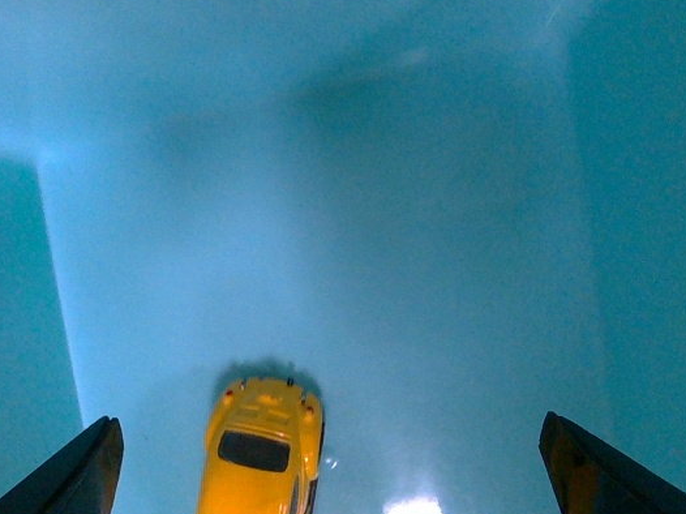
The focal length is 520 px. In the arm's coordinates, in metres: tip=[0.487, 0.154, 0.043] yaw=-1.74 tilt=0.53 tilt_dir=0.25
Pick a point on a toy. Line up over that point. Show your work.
Toy: pixel (253, 497)
Going straight down, the gripper lands at: (357, 353)
Error right in the image ≈ -0.033 m
Error up in the image ≈ -0.049 m
Image right, in the arm's axes = (cos(yaw), sin(yaw)) = (cos(-1.74), sin(-1.74)) = (-0.168, -0.986)
Image up, in the arm's axes = (-sin(yaw), cos(yaw)) = (0.986, -0.168)
Move = error right × image right + error up × image up = -0.033 × (-0.168, -0.986) + (-0.049) × (0.986, -0.168) = (-0.043, 0.041) m
Goal = tip + move = (0.487, 0.154) + (-0.043, 0.041) = (0.444, 0.195) m
Distance to move = √((-0.043)² + 0.041²) = 0.059 m
Lined up already (within 0.02 m)? 0.059 ≥ 0.02, so no
